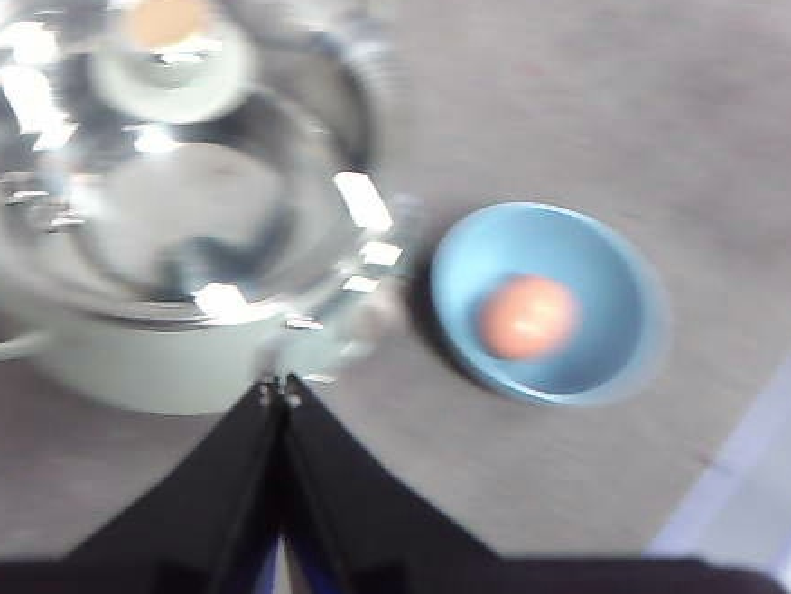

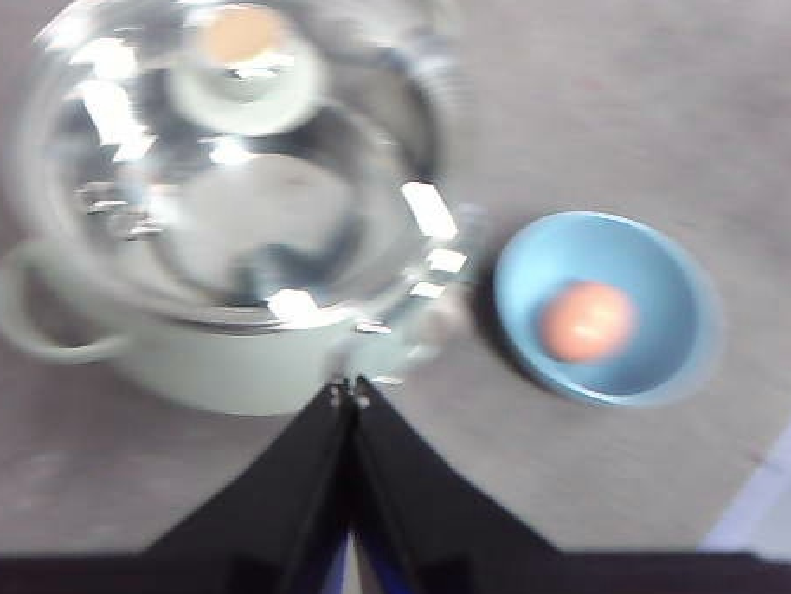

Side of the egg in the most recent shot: right.
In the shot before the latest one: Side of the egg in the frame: right.
